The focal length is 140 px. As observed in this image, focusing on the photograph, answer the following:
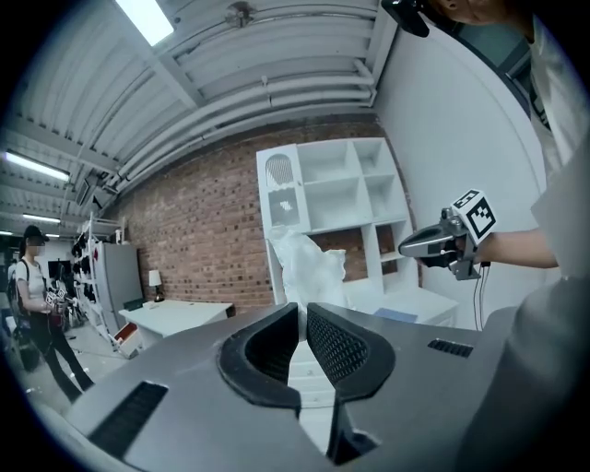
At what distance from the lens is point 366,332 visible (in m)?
0.066

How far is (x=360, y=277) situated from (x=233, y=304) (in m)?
1.217

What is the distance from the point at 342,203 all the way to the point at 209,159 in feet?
5.023

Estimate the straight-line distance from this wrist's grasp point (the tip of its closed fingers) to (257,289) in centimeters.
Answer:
123.3

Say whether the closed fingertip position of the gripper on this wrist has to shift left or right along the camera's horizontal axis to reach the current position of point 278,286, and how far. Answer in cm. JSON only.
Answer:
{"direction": "left", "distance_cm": 13.9}

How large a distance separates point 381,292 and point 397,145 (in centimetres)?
140.3

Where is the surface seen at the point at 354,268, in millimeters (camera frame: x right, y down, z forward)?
(495, 285, 1135)

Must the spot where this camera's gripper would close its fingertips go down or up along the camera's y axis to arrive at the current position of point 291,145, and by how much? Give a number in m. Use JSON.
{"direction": "up", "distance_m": 0.714}

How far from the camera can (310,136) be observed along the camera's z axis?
1.244m

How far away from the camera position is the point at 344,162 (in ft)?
3.632

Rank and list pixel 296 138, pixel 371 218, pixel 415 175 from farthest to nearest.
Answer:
pixel 296 138
pixel 415 175
pixel 371 218

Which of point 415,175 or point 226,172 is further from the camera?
point 226,172

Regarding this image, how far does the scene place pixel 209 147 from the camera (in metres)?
1.353

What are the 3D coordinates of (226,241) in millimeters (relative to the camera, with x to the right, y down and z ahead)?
(-678, 51, 1256)

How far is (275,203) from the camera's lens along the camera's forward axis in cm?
90.3

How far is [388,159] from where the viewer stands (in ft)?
2.892

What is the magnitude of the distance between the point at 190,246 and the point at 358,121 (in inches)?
90.54

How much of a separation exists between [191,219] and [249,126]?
1225 millimetres

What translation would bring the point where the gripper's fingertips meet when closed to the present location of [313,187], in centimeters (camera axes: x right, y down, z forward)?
(11.3, -39.8, 85.2)

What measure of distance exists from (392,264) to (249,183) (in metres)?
1.495

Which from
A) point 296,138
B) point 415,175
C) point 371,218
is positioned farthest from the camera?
point 296,138

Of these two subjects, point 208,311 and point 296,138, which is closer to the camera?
point 208,311

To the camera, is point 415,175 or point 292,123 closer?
point 415,175

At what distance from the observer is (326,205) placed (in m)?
1.119

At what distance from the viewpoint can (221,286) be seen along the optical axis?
1237mm

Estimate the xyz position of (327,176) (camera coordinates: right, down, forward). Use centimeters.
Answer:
(26.4, -50.9, 112.8)

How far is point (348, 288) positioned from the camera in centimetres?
103.3
